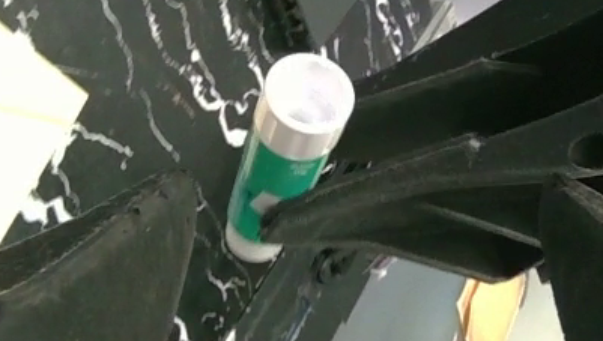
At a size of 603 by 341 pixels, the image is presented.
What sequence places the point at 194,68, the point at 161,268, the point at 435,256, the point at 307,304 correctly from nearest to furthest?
the point at 161,268 → the point at 435,256 → the point at 194,68 → the point at 307,304

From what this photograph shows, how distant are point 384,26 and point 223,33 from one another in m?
0.256

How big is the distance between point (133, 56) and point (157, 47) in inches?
0.82

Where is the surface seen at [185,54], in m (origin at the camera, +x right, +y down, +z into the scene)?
(-0.072, -0.074, 0.418)

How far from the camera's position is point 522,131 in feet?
0.490

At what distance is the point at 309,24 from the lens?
1.613 ft

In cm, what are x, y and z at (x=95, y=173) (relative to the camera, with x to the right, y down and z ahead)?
(-11.0, 0.1, 36.8)

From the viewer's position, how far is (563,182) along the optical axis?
0.126 meters

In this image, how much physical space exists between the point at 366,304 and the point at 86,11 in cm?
41.6

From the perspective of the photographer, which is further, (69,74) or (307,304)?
(307,304)

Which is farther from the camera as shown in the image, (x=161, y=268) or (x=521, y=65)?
(x=521, y=65)

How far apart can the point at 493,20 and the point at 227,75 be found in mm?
310

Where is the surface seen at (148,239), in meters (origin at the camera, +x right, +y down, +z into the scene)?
(-0.026, 0.012, 0.118)

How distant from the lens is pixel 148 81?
394 mm

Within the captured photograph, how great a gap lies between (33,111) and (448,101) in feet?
0.766

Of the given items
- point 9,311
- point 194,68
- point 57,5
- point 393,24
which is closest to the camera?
point 9,311

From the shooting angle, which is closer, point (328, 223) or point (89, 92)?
point (328, 223)

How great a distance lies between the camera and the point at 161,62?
1.319ft

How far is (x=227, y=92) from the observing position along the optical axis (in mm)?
456

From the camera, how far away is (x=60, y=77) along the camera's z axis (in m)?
0.340

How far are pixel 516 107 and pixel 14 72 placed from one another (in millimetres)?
245

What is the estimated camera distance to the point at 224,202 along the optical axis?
18.22 inches

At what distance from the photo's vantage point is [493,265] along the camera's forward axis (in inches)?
7.54
